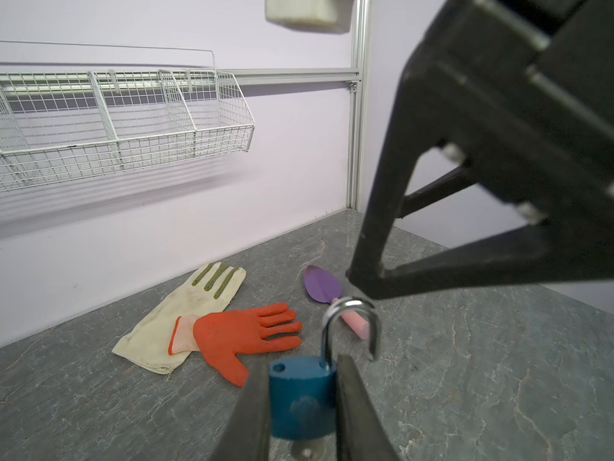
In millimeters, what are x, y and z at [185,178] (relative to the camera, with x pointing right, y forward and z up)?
(-280, 582, 113)

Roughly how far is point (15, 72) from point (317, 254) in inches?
23.74

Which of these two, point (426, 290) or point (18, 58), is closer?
point (426, 290)

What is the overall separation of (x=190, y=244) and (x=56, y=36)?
408 millimetres

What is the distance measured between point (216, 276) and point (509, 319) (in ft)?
1.845

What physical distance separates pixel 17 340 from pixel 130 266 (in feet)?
0.664

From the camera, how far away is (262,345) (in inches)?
15.99

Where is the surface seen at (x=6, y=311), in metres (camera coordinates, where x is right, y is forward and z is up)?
(-0.541, 0.446, -0.135)

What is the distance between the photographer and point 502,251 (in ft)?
0.243

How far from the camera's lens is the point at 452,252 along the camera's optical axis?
0.286ft

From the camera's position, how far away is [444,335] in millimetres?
436

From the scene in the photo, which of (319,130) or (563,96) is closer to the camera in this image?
(563,96)

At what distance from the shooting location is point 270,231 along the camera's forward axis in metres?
0.765

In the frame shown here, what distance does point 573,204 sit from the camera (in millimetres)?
55

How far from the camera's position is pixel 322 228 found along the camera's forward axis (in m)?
0.777

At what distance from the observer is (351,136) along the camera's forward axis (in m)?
0.852
